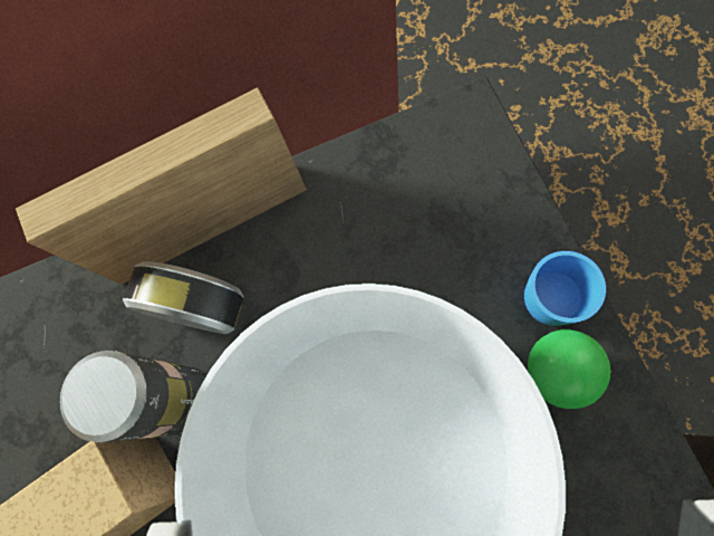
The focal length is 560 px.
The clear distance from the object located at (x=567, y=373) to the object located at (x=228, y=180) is 229mm.
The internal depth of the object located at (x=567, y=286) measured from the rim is 39mm.
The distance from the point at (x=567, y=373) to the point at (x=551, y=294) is 84mm.
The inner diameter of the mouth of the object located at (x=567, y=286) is 47mm.
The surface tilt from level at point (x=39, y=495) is 0°.
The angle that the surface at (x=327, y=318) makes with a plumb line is 10°.
